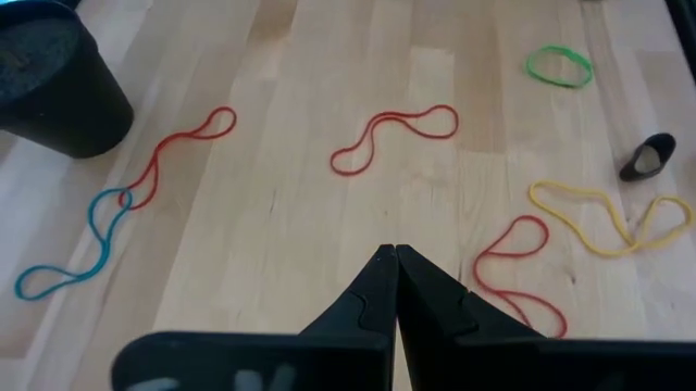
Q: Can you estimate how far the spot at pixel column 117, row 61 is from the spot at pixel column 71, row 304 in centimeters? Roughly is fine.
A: 28
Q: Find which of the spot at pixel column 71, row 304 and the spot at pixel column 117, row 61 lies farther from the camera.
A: spot at pixel column 117, row 61
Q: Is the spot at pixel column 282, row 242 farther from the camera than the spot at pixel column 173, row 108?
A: Nope
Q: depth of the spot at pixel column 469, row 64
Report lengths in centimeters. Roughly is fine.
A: 37
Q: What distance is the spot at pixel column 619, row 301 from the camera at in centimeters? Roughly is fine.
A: 27
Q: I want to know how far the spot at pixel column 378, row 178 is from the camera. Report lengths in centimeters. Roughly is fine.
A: 32
